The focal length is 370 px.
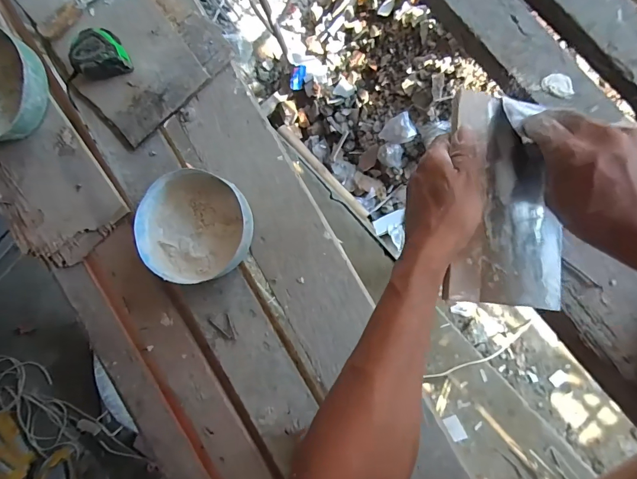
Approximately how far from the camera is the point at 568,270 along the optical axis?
46.0 cm

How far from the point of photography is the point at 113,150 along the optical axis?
606 mm

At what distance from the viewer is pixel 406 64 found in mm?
2142

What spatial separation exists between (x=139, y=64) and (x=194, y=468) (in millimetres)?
635

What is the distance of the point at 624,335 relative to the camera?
0.45m

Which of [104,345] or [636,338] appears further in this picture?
[104,345]

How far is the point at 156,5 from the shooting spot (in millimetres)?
590

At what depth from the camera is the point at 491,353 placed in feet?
7.97

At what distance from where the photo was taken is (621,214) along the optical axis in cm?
26.1

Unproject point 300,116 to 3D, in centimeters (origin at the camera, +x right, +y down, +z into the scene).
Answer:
(-12.6, -85.5, 258.5)

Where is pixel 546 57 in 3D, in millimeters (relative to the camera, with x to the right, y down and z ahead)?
(305, -244, 497)

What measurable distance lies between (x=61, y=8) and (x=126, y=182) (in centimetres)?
30.3

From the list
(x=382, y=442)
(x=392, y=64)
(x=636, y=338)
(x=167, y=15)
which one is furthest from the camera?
(x=392, y=64)

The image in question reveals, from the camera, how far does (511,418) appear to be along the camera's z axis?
2241 mm

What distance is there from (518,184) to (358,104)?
7.223 ft

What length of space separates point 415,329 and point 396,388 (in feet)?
0.15

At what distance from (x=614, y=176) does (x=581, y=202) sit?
2.5cm

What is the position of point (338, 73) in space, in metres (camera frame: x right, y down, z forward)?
(0.129, -1.082, 2.420)

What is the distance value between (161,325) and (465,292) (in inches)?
18.08

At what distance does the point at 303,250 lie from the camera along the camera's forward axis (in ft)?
1.78

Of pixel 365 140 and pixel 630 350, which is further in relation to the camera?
pixel 365 140

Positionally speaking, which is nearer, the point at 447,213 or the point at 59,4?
the point at 447,213

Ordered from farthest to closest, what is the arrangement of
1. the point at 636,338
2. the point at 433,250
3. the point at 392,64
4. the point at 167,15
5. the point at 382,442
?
the point at 392,64 > the point at 167,15 > the point at 636,338 > the point at 433,250 > the point at 382,442
